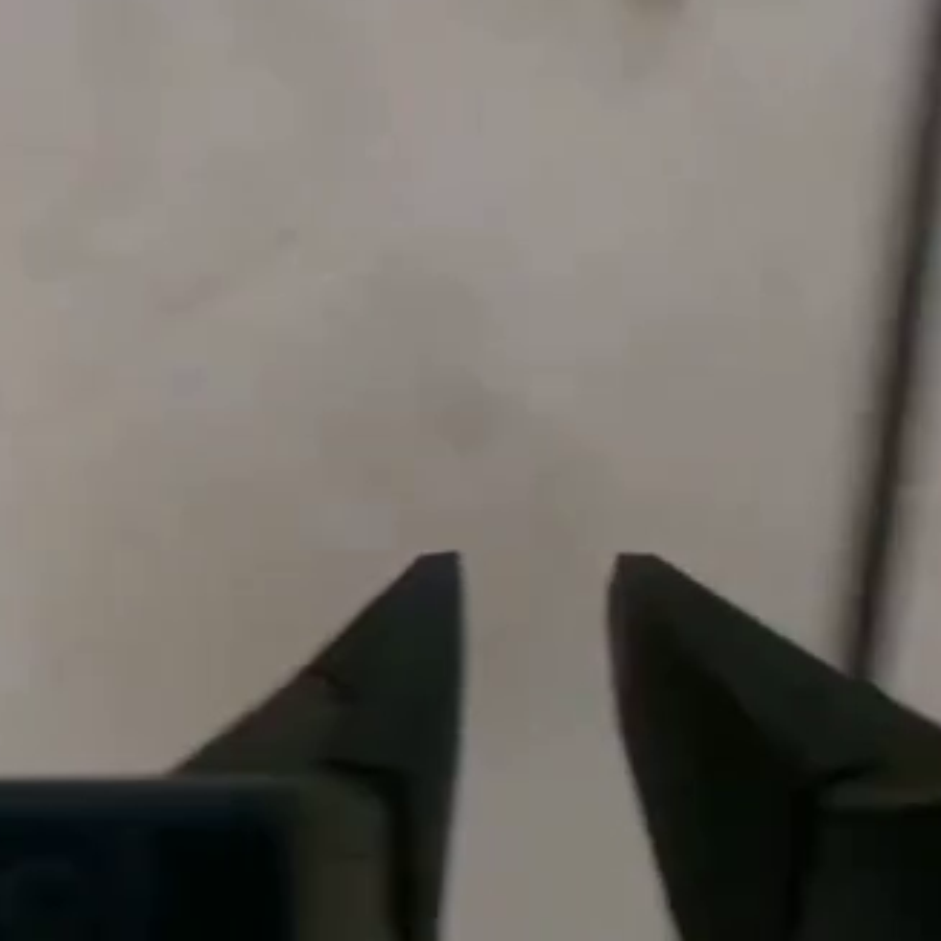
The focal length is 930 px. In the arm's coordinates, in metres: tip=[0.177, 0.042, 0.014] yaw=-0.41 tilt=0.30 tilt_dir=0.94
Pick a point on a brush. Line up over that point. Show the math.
Brush: at (922, 280)
Spot straight below the gripper: (502, 543)
Offset right in the image ≈ 0.063 m
Offset up in the image ≈ 0.039 m
Image right, in the arm's axes = (cos(yaw), sin(yaw)) = (cos(-0.41), sin(-0.41)) = (0.917, -0.399)
Image up, in the arm's axes = (-sin(yaw), cos(yaw)) = (0.399, 0.917)
Move = offset right × image right + offset up × image up = 0.063 × (0.917, -0.399) + 0.039 × (0.399, 0.917) = (0.073, 0.011) m
New position = tip + move = (0.177, 0.042) + (0.073, 0.011) = (0.250, 0.053) m
Distance to move = √(0.073² + 0.011²) = 0.074 m
Lined up to begin with (within 0.02 m)? 0.074 ≥ 0.02, so no
